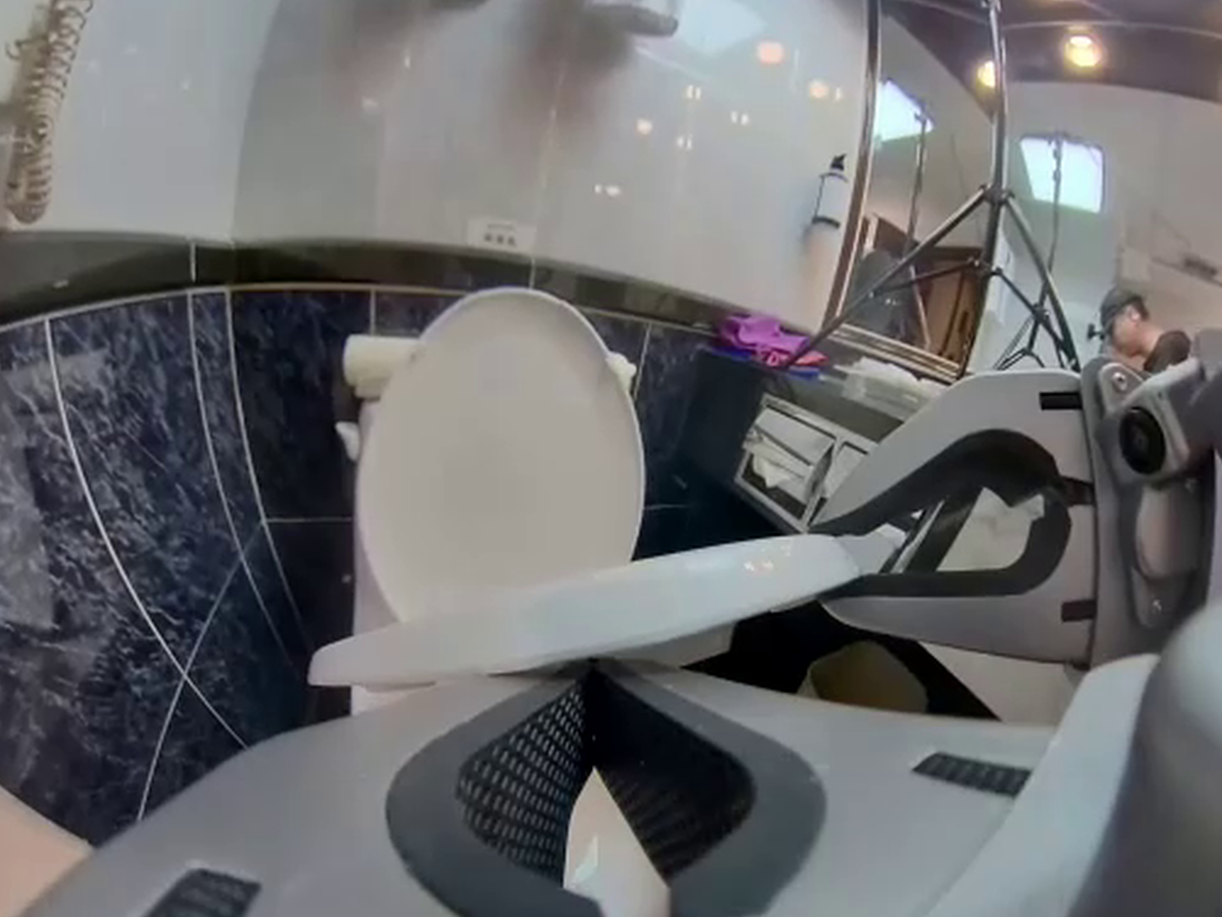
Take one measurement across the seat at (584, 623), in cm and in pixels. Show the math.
True size: about 2.1 cm
Edges: (574, 577), (592, 656)
Size in pixels = sqrt((592 - 574)^2 + (656 - 577)^2) = 81 px
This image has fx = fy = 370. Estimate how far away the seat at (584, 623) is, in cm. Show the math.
Distance from the camera = focal length * true size / size in pixels = 370 * 2.1 / 81 = 9.6 cm
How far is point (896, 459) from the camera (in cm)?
11.3
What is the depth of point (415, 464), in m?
0.39
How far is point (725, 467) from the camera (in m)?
0.65
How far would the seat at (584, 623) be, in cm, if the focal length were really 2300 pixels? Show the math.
Distance from the camera = focal length * true size / size in pixels = 2300 * 2.1 / 81 = 59.6 cm
